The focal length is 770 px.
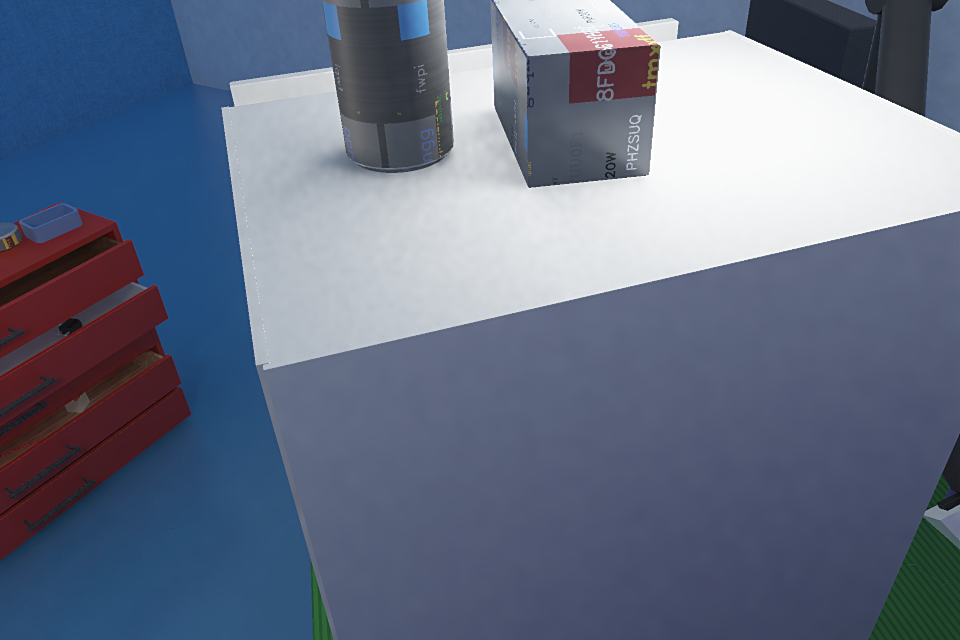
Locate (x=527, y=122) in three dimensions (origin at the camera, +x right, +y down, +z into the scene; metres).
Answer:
(0.025, -0.104, 0.402)

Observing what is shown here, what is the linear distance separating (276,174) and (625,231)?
21.2 centimetres

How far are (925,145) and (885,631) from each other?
0.567m

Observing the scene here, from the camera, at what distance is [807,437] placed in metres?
0.450

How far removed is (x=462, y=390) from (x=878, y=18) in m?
0.775

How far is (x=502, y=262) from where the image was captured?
1.190 ft

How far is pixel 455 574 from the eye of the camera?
0.417m

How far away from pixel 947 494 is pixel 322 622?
72.8 cm

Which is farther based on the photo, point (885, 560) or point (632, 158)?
point (885, 560)

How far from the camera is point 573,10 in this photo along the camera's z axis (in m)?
0.448

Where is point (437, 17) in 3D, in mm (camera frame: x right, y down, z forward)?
(-23, -163, 412)

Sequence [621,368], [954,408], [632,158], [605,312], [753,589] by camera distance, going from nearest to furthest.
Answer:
1. [605,312]
2. [621,368]
3. [632,158]
4. [954,408]
5. [753,589]

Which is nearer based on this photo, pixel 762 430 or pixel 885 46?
pixel 762 430

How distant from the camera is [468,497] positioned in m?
0.386

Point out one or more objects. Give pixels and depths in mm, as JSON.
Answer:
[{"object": "box", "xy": [574, 89], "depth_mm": 395}]

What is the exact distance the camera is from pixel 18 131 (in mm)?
3644

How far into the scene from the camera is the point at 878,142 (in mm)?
451

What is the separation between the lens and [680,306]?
35.8 centimetres
